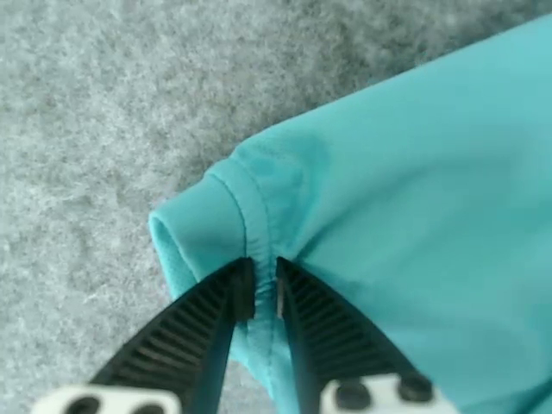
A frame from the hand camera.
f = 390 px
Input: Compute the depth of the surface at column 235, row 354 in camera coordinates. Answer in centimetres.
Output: approx. 13.0 centimetres
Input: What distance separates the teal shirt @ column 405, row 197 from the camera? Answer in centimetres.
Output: approx. 11.8 centimetres
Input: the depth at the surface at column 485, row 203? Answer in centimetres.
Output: approx. 11.9 centimetres
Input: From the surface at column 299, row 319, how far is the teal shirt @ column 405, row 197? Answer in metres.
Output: approx. 0.050 metres
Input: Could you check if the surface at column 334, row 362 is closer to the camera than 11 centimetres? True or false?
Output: true
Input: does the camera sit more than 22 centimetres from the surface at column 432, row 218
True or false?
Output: false
